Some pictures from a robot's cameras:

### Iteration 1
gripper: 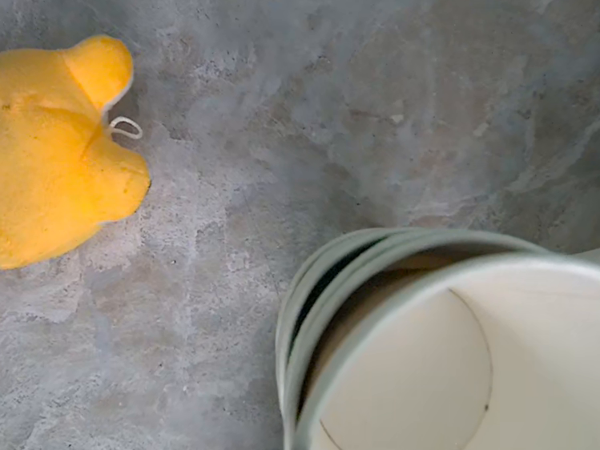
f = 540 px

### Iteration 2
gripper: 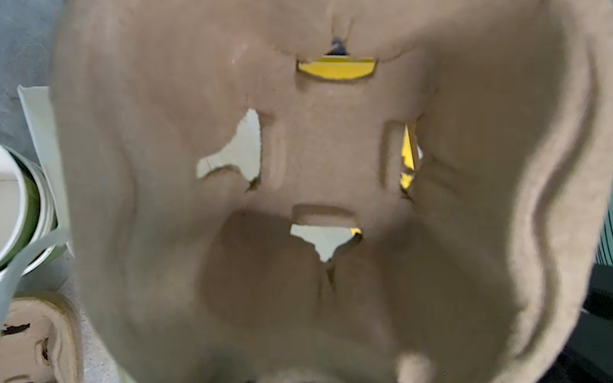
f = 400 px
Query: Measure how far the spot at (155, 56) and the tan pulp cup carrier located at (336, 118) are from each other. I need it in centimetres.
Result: About 4.9 cm
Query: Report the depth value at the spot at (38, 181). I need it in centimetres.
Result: About 26.8 cm
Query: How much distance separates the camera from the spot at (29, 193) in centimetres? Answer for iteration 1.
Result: About 25.7 cm
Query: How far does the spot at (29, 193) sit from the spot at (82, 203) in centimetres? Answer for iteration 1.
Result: About 2.5 cm
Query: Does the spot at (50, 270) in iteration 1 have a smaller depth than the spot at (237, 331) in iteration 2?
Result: No
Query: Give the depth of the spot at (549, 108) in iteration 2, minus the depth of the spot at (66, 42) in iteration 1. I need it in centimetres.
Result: -26.3 cm
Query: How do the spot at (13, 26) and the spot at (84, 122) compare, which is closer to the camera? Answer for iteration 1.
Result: The spot at (84, 122)
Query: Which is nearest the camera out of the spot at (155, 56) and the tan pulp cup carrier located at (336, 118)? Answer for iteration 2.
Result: The spot at (155, 56)
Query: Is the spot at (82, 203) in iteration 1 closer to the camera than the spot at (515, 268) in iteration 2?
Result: No
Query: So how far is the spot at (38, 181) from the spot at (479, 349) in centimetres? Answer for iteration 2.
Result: About 28.2 cm
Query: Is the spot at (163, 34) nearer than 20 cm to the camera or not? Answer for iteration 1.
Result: No
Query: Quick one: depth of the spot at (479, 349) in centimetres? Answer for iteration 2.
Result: About 9.2 cm
